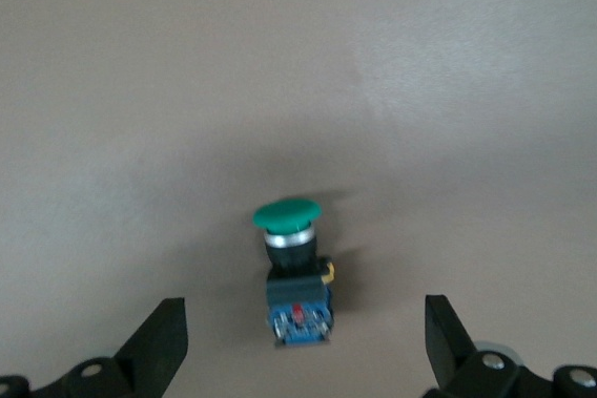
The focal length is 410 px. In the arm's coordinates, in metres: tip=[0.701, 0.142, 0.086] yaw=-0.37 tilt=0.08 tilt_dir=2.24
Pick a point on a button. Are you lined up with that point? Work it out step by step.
Button: pixel (294, 271)
Spot straight below the gripper: (323, 241)
Error right in the picture ~ -0.015 m
Error up in the picture ~ -0.012 m
Picture right, in the arm's axes = (cos(yaw), sin(yaw)) = (cos(-0.37), sin(-0.37)) = (0.932, -0.362)
Picture up, in the arm's axes = (-sin(yaw), cos(yaw)) = (0.362, 0.932)
Move = error right * picture right + error up * picture up = -0.015 * (0.932, -0.362) + (-0.012) * (0.362, 0.932) = (-0.018, -0.006) m
New position = tip + move = (0.701, 0.142) + (-0.018, -0.006) = (0.683, 0.136) m
Distance to move = sqrt((-0.018)**2 + (-0.006)**2) = 0.019 m
Lined up (within 0.02 m)? 0.019 < 0.02, so yes
